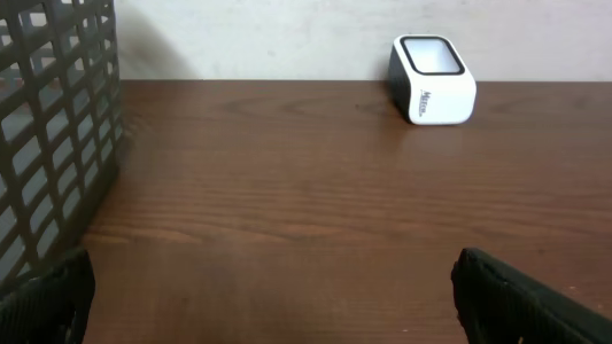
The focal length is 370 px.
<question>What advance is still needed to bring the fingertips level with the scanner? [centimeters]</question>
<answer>38.6 cm</answer>
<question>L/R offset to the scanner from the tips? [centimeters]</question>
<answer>20.4 cm right</answer>
